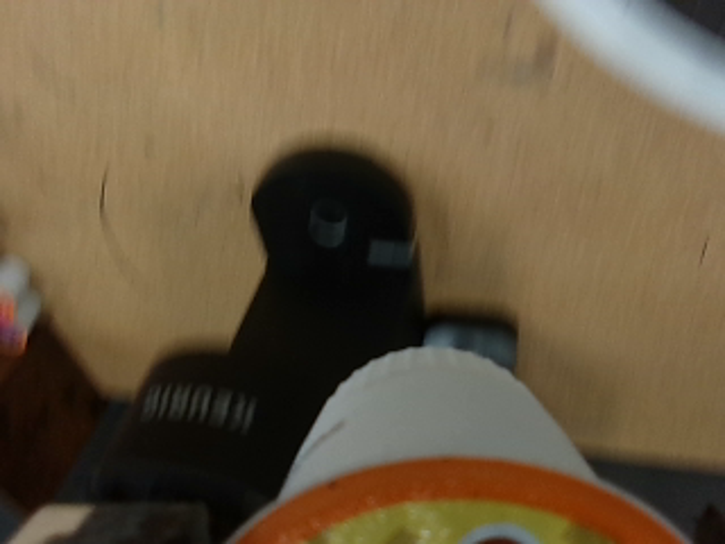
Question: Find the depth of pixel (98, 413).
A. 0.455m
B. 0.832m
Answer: B. 0.832m

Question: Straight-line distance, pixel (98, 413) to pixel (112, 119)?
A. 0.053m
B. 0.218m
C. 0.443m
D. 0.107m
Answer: C. 0.443m

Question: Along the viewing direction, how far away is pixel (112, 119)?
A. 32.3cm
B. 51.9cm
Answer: B. 51.9cm

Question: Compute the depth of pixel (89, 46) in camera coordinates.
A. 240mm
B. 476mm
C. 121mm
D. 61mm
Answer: B. 476mm

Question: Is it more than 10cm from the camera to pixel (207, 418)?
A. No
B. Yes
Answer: B. Yes

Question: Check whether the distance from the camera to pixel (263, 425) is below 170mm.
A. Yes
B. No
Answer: B. No

